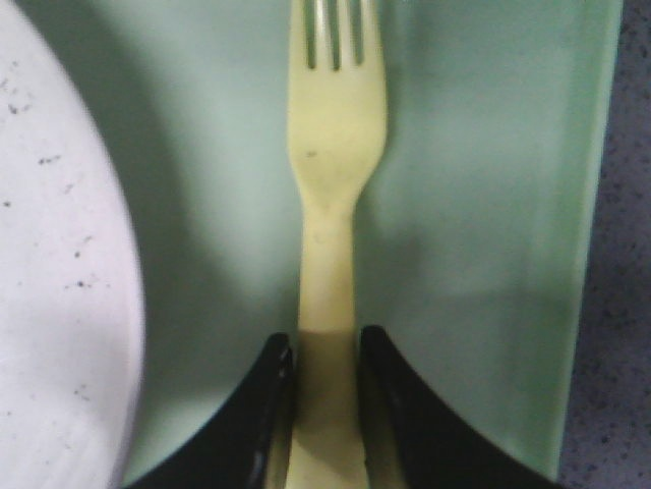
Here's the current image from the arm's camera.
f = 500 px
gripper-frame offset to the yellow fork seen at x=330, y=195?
Left 1 millimeter, up 37 millimeters and forward 17 millimeters
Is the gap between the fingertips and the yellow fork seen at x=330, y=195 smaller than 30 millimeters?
No
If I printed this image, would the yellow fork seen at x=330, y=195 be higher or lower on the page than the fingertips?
Higher
